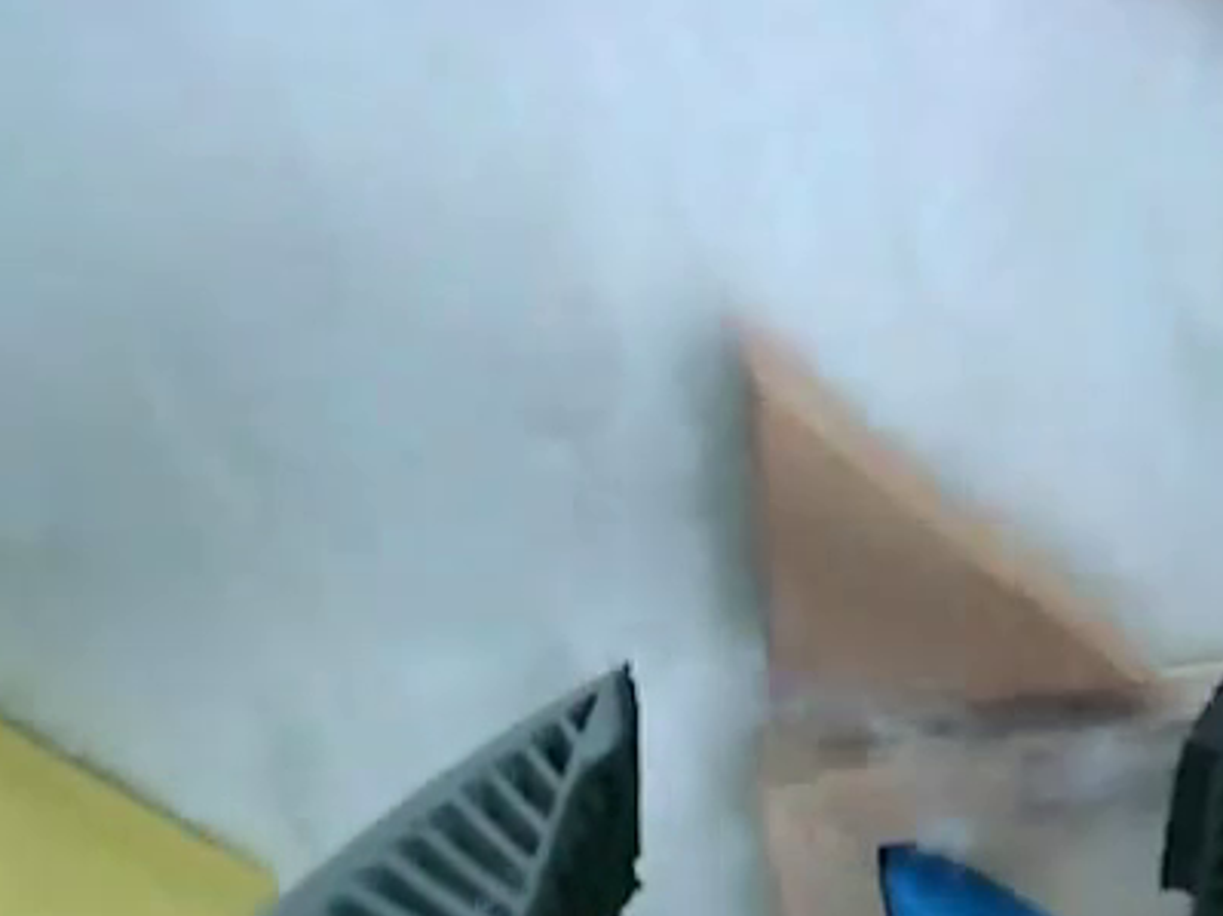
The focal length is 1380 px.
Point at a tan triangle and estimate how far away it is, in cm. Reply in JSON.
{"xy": [893, 595], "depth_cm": 12.9}
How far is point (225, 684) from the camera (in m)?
0.134
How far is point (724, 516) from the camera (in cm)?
12.6
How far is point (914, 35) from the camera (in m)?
0.107
